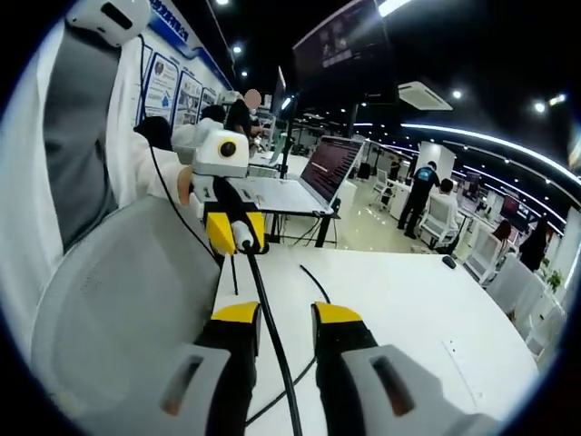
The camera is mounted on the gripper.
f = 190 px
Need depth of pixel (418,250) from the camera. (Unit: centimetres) From where the picture was taken, pixel (418,250) is about 254.8 centimetres away.
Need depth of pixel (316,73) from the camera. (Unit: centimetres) From where the picture was taken, pixel (316,73) is about 58.4 centimetres away.
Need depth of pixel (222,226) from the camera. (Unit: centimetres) From where the picture was taken, pixel (222,226) is about 17.5 centimetres away.
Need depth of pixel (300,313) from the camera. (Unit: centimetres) From where the picture was taken, pixel (300,313) is about 39.0 centimetres away.
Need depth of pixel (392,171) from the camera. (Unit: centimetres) From where the picture was taken, pixel (392,171) is about 499.5 centimetres away.
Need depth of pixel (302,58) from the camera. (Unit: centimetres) From where the picture was taken, pixel (302,58) is about 61.3 centimetres away.
